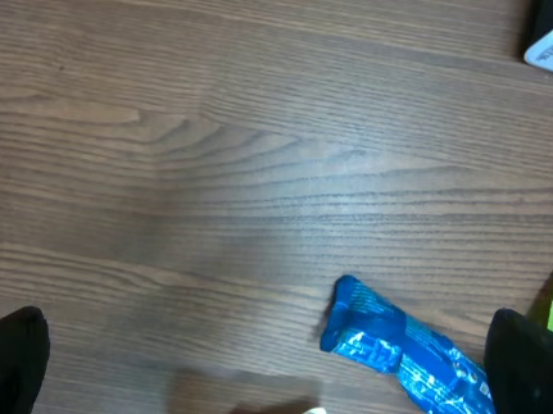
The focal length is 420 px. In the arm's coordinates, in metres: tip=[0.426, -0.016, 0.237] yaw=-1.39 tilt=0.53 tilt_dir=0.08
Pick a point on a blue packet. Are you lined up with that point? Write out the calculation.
Blue packet: pixel (372, 335)
Going straight down, the gripper lands at: (242, 248)
Gap right in the image ≈ 0.097 m
Gap up in the image ≈ -0.063 m
Image right, in the arm's axes = (cos(yaw), sin(yaw)) = (cos(-1.39), sin(-1.39)) = (0.180, -0.984)
Image up, in the arm's axes = (-sin(yaw), cos(yaw)) = (0.984, 0.180)
Move = gap right * image right + gap up * image up = 0.097 * (0.180, -0.984) + (-0.063) * (0.984, 0.180) = (-0.045, -0.107) m
New position = tip + move = (0.426, -0.016) + (-0.045, -0.107) = (0.381, -0.123) m
Length of the move = sqrt((-0.045)^2 + (-0.107)^2) = 0.116 m
Lined up (within 0.02 m)? 0.116 >= 0.02, so no
